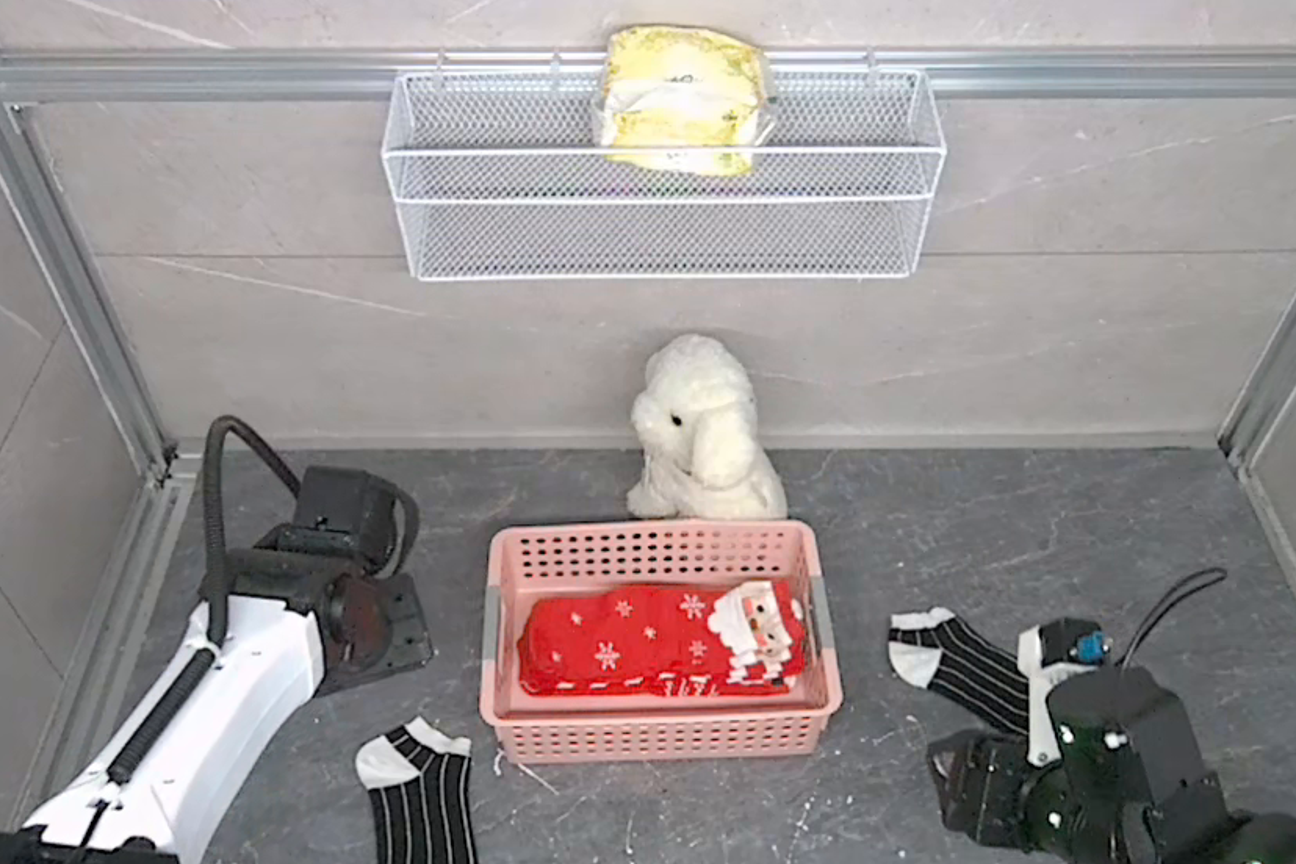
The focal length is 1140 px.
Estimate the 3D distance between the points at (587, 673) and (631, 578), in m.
0.13
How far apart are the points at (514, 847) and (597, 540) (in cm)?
28.8
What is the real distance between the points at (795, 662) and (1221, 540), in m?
0.49
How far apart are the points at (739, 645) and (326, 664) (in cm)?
44.8
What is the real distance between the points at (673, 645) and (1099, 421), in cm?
58.1
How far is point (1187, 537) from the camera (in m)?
1.16
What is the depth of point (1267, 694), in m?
1.04
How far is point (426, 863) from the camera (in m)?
0.92
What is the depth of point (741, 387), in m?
1.00
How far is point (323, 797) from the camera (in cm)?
97.4
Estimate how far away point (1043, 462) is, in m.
1.22
